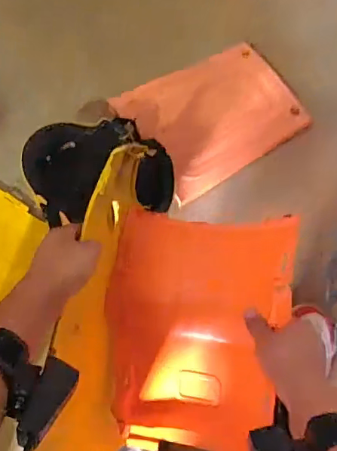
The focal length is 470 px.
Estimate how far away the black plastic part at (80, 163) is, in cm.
82.3
